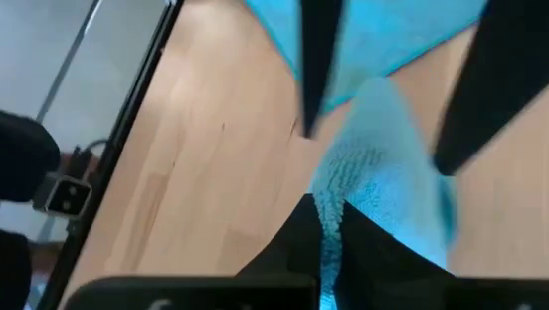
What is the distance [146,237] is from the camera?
36.7cm

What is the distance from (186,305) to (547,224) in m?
0.308

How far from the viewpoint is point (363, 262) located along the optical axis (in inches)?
2.53

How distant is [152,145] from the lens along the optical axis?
416mm

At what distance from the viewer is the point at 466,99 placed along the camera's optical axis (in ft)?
0.292

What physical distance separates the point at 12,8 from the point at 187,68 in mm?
2872

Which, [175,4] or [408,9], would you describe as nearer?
[408,9]

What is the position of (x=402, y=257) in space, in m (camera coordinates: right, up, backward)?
(0.027, -0.021, -0.066)

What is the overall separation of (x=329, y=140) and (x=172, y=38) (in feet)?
0.978

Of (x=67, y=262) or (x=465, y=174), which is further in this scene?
(x=67, y=262)

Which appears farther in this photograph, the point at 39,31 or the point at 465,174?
the point at 39,31

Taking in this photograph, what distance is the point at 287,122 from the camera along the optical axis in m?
0.359

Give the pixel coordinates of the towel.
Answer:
(386, 173)

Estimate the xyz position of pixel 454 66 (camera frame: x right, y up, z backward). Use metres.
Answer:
(0.179, 0.088, -0.317)

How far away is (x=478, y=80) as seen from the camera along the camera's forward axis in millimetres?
86

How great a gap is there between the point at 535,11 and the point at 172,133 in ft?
1.274

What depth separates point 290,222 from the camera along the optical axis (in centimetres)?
8.5

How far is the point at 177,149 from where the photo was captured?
1.310 ft
